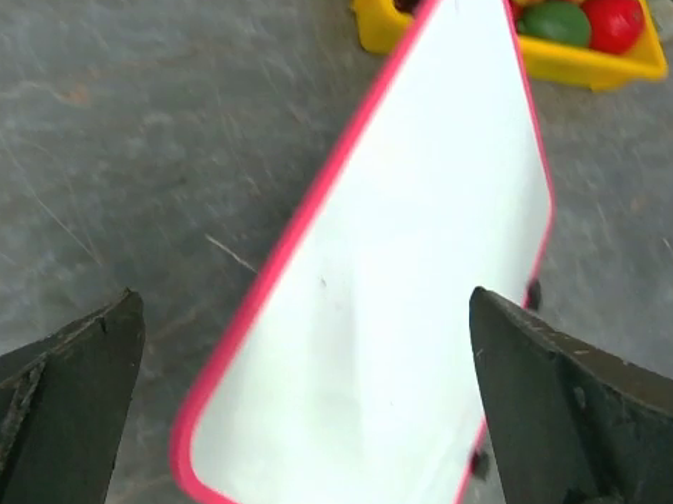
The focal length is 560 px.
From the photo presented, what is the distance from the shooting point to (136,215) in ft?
1.23

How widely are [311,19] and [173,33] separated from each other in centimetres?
12.9

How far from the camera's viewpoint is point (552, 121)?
0.60 meters

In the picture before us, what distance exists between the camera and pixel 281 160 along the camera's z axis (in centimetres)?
43.8

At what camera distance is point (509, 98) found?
39.4cm

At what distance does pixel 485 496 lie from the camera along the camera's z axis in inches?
17.51

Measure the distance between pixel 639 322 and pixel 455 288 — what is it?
32.5 cm

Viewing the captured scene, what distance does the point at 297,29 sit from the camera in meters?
0.48

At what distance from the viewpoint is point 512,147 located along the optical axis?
0.41 metres

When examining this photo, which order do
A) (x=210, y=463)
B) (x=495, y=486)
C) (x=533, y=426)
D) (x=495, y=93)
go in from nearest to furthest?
(x=533, y=426)
(x=210, y=463)
(x=495, y=93)
(x=495, y=486)

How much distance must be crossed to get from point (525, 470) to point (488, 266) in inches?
11.65

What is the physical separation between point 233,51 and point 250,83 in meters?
0.03

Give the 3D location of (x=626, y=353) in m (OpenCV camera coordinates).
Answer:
(0.283, 0.099, 0.559)

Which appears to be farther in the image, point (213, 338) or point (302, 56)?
point (302, 56)

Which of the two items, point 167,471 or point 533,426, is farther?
point 167,471

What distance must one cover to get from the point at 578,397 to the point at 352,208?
0.558 feet

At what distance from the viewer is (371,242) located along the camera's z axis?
269mm

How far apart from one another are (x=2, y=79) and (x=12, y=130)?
0.04 m

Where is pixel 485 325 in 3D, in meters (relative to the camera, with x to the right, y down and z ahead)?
(0.035, 0.017, 0.136)

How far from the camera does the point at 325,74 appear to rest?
0.48 m

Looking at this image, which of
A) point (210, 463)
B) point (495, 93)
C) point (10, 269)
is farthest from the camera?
point (495, 93)

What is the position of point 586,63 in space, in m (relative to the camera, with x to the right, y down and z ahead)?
(0.249, -0.189, 0.558)

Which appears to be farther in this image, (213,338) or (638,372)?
(213,338)
